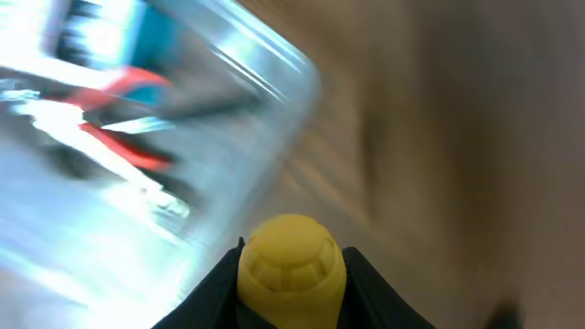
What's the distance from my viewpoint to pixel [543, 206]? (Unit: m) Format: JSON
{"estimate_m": 0.302}
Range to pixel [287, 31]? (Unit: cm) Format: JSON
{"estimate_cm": 26.4}
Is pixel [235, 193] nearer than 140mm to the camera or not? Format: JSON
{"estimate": false}
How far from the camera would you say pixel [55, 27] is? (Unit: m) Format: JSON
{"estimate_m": 0.241}
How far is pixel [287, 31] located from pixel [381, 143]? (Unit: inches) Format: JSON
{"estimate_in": 5.3}
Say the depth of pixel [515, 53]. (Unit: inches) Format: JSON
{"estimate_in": 11.3}
